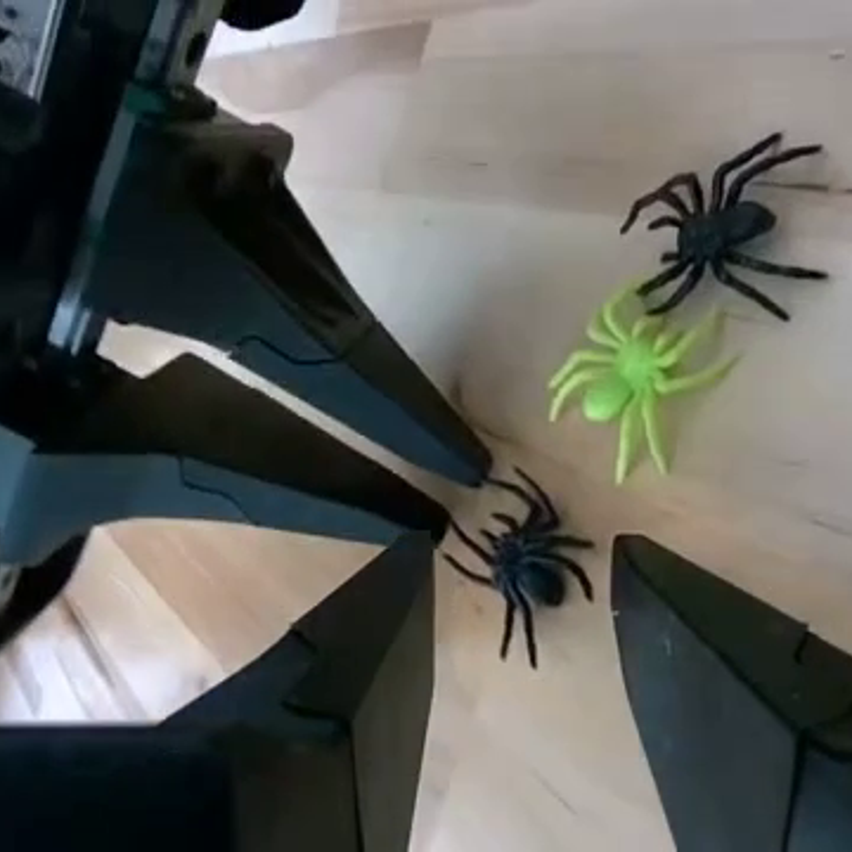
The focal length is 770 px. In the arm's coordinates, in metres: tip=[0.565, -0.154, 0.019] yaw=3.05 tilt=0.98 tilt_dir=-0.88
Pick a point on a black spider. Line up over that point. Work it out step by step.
Black spider: at (524, 564)
Where the gripper would land: (608, 575)
Gap right in the picture ≈ -0.016 m
Gap up in the picture ≈ 0.003 m
Picture right, in the arm's axes = (cos(yaw), sin(yaw)) = (cos(3.05), sin(3.05)) = (-0.996, 0.091)
Picture up, in the arm's axes = (-sin(yaw), cos(yaw)) = (-0.091, -0.996)
Move = gap right * picture right + gap up * picture up = -0.016 * (-0.996, 0.091) + 0.003 * (-0.091, -0.996) = (0.016, -0.004) m
Goal = tip + move = (0.565, -0.154) + (0.016, -0.004) = (0.581, -0.158) m
Distance to move = sqrt(0.016^2 + (-0.004)^2) = 0.016 m
Lined up to begin with (within 0.02 m)? 0.016 < 0.02, so yes
